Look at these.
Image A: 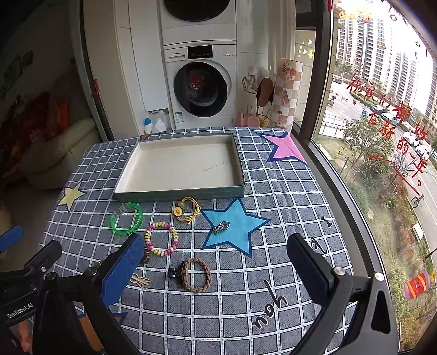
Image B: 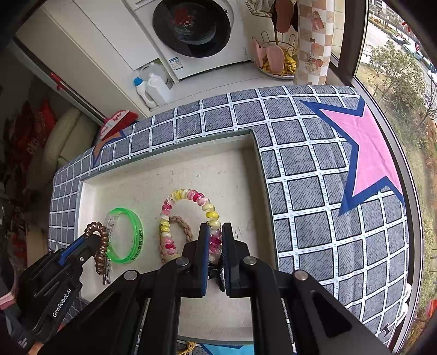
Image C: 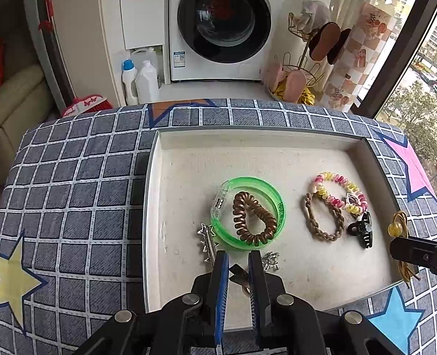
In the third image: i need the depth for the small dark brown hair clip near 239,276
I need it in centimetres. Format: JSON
{"value_cm": 13.2}
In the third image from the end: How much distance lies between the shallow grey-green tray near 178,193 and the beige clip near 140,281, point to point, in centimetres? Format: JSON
{"value_cm": 18.6}
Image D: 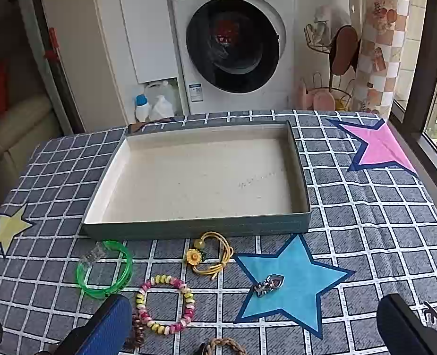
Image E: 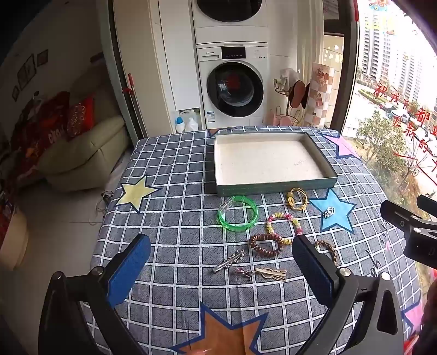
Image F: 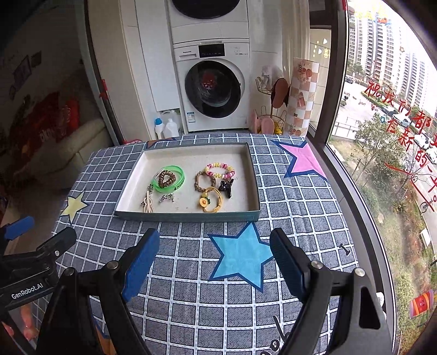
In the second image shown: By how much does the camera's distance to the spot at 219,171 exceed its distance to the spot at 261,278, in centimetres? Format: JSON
{"value_cm": 13.1}
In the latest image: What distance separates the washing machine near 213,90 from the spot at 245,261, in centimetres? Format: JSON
{"value_cm": 124.6}
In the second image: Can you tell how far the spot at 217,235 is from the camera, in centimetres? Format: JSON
{"value_cm": 12.3}
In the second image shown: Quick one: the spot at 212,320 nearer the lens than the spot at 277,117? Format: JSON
{"value": true}
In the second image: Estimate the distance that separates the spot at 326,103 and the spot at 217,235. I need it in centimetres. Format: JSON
{"value_cm": 22.7}
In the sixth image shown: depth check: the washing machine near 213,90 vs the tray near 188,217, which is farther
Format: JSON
{"value": "washing machine"}
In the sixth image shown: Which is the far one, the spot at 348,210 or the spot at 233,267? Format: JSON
{"value": "spot at 348,210"}
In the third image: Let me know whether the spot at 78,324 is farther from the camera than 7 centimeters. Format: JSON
{"value": true}
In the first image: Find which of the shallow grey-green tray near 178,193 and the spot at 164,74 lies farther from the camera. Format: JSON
{"value": "spot at 164,74"}
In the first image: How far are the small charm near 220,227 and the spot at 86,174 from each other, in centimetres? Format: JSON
{"value_cm": 46.3}
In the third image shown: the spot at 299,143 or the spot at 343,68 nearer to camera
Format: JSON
{"value": "spot at 299,143"}
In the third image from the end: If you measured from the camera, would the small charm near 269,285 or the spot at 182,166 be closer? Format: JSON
{"value": "small charm near 269,285"}
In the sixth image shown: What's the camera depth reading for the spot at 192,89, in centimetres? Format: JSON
{"value_cm": 119.9}
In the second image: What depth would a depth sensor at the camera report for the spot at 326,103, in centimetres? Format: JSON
{"value_cm": 17.7}
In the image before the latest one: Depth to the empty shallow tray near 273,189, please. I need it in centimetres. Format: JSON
{"value_cm": 34.4}
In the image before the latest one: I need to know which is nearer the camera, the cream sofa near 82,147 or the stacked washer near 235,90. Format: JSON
{"value": "cream sofa"}
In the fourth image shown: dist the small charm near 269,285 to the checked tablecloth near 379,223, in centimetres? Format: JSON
{"value_cm": 16.8}
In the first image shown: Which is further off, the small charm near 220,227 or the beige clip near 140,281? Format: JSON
{"value": "small charm"}
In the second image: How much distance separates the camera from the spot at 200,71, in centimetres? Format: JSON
{"value_cm": 104.5}
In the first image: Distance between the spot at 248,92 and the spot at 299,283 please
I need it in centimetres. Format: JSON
{"value_cm": 139.4}
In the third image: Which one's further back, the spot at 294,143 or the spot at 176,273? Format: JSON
{"value": "spot at 294,143"}
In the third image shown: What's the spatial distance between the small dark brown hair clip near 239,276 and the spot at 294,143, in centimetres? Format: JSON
{"value_cm": 20.4}
